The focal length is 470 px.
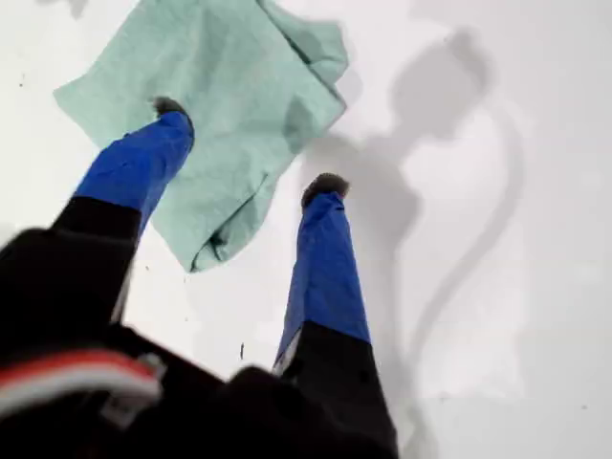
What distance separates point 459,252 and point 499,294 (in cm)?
3.2

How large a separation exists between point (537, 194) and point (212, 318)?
24.6 cm

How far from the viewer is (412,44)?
10.32 inches

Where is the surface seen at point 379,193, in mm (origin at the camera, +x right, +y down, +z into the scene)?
(47, -22, 291)

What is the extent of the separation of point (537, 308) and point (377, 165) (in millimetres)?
123

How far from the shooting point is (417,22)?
258mm

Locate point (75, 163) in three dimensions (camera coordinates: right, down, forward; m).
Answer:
(-0.192, -0.055, 0.399)

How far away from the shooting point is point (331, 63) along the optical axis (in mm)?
281

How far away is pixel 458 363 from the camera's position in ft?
0.956

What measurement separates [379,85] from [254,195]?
0.113 meters

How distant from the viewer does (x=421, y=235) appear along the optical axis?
28.4 cm

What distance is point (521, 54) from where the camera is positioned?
9.54 inches

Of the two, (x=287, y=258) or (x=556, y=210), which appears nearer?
(x=556, y=210)

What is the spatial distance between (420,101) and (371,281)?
4.54 inches

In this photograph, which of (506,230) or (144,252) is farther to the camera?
(144,252)

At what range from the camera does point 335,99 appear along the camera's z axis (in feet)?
0.929

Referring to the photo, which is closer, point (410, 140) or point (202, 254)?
point (410, 140)

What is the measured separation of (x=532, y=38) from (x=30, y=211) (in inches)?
16.07

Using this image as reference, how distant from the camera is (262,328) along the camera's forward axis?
0.358 metres

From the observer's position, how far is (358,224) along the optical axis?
0.300 meters

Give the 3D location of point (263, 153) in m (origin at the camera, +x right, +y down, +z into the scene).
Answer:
(-0.026, -0.051, 0.313)
